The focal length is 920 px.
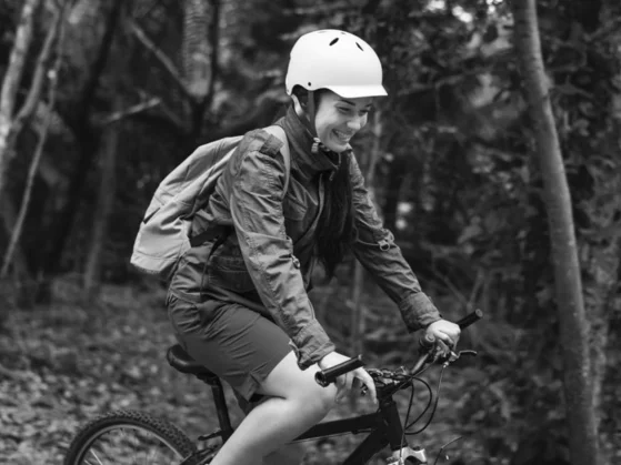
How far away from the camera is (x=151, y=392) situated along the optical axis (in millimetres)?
7417

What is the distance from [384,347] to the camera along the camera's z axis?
9370mm

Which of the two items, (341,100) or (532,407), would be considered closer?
(341,100)

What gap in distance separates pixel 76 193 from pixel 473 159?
5029 millimetres

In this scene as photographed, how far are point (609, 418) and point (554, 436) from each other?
0.30 m

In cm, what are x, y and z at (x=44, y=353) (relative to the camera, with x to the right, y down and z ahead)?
(-221, 101, 769)

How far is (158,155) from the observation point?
11.6 m

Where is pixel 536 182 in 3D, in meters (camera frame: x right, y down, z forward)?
(1.18, -0.26, 4.83)

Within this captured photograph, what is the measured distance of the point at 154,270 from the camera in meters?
3.12

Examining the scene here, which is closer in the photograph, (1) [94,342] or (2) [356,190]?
(2) [356,190]

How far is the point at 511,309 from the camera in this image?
530 centimetres

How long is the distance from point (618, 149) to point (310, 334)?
273 cm

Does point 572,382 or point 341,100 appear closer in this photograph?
point 341,100

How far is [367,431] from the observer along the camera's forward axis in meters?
3.00

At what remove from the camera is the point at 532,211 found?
15.6 feet

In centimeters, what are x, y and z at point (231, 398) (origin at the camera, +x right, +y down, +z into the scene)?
(-60, 126, 700)

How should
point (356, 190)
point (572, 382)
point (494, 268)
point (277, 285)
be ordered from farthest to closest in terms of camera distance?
1. point (494, 268)
2. point (572, 382)
3. point (356, 190)
4. point (277, 285)

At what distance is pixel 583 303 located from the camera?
4498mm

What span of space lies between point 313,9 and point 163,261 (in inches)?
122

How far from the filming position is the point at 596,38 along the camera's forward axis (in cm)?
475

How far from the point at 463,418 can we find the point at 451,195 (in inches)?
67.9

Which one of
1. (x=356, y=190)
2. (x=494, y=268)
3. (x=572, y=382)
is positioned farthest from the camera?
(x=494, y=268)

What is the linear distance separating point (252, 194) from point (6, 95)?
4395 mm
